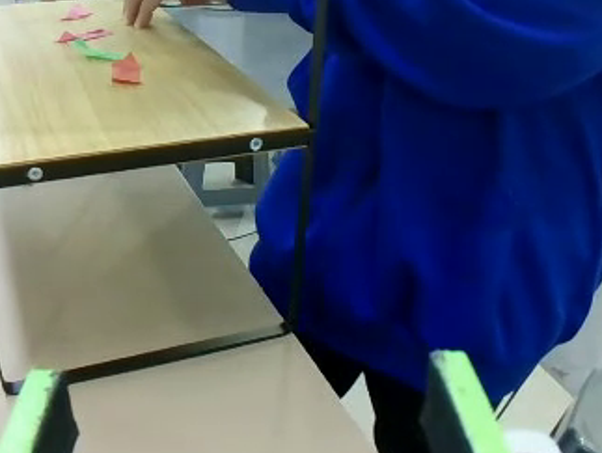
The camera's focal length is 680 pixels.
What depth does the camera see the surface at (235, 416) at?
41.4 centimetres
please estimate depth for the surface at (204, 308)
50.7 centimetres
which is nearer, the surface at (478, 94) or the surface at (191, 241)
the surface at (478, 94)
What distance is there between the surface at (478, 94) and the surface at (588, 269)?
17.4 centimetres
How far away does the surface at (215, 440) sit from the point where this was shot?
39.4 centimetres
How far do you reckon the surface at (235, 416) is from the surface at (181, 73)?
24.4 centimetres
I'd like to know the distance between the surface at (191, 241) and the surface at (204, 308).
9.7 centimetres
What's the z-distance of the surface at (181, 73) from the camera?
47.3 centimetres
